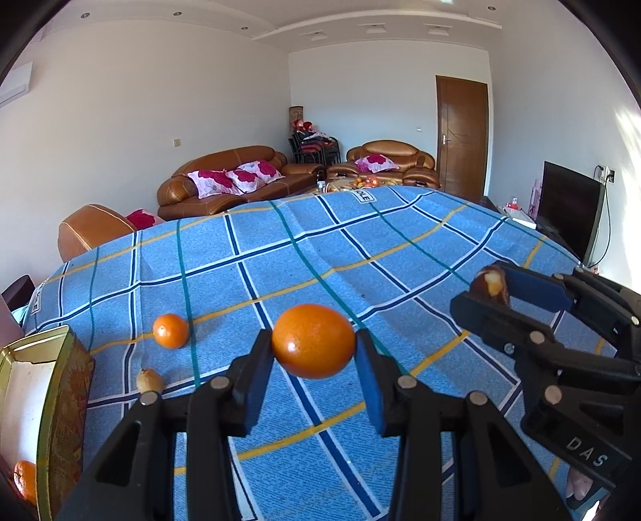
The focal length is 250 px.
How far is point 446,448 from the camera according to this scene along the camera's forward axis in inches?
4.47

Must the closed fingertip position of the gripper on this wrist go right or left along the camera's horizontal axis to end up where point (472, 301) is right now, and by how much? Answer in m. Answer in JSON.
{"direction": "right", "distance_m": 0.072}

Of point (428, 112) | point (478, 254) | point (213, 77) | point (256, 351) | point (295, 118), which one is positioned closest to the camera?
point (256, 351)

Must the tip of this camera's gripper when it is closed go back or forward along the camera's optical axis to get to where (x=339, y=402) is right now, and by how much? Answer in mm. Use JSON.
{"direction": "forward", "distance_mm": 28}

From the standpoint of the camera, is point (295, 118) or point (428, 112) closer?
point (428, 112)

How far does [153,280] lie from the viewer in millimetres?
270

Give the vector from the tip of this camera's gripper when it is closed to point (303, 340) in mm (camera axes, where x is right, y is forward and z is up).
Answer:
(-4, -31, 7)

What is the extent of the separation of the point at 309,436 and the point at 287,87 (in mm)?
4807

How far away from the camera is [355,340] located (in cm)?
10.9

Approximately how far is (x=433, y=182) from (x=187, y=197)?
2857mm

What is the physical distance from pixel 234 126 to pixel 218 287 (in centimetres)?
337.2

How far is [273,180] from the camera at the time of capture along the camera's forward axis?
271.6 cm

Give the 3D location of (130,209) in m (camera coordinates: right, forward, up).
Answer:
(-1.844, 1.902, 0.652)

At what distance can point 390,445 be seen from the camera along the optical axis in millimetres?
125

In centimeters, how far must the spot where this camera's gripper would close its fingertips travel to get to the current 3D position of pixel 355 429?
7.5

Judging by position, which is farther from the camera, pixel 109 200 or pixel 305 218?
pixel 109 200

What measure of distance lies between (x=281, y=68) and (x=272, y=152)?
1832 millimetres

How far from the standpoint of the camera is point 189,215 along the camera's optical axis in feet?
6.304

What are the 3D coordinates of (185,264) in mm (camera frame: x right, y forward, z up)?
(-169, 292, 13)

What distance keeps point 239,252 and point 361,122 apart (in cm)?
410.7

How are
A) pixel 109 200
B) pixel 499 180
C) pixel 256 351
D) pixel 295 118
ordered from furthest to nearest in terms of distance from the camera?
1. pixel 295 118
2. pixel 499 180
3. pixel 109 200
4. pixel 256 351

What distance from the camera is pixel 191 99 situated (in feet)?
6.848

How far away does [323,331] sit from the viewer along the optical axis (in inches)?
4.04

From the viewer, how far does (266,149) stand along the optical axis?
314.2 cm

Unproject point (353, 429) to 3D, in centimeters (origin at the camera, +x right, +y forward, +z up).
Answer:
(2.7, 13.9, -10.4)

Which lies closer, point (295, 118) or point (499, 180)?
point (499, 180)

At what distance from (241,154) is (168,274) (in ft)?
9.878
